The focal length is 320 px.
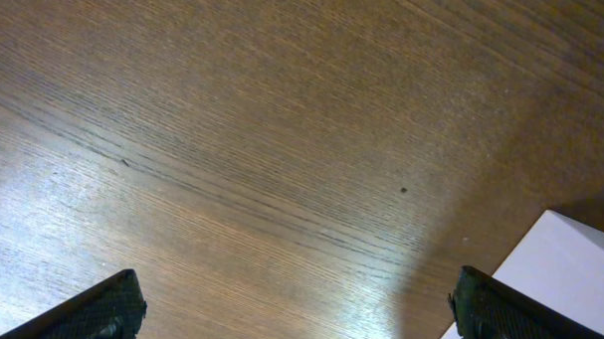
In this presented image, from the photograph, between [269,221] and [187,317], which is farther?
[187,317]

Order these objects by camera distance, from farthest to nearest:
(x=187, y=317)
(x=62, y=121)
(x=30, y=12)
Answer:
1. (x=187, y=317)
2. (x=62, y=121)
3. (x=30, y=12)

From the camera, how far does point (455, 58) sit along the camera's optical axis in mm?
185

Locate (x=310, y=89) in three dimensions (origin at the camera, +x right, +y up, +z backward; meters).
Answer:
(0.005, 0.048, -0.197)

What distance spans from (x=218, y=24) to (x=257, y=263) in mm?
168

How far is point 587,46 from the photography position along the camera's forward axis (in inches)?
7.04

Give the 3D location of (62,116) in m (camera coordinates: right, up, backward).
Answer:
(-0.160, 0.035, -0.213)

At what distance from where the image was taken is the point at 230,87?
200 mm

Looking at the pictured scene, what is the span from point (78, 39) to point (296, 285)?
0.222m

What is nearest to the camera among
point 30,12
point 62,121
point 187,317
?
point 30,12

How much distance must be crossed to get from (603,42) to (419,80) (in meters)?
0.099

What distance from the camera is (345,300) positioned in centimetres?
25.3

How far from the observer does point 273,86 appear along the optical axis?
198mm

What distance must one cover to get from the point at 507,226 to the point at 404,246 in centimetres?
7.1

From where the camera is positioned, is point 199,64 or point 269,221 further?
point 269,221

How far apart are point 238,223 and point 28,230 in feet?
0.551

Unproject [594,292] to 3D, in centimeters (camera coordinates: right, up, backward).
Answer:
(14.7, -6.2, -16.1)

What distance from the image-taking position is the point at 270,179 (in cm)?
22.0

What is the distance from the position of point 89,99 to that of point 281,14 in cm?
13.6

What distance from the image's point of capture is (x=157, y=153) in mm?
218

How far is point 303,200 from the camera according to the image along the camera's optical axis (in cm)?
22.4

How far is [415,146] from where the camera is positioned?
20.6 centimetres
